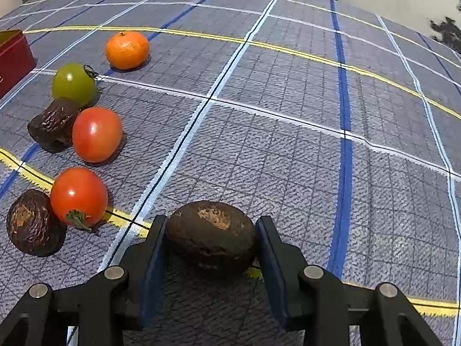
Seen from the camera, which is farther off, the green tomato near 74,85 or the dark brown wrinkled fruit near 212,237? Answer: The green tomato.
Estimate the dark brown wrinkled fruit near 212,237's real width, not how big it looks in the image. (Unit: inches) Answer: 1.5 inches.
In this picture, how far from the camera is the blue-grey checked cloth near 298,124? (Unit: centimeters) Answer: 17.5 centimeters.
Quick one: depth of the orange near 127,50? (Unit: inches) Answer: 8.0 inches.
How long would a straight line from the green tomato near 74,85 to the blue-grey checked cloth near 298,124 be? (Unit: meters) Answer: 0.165 meters.
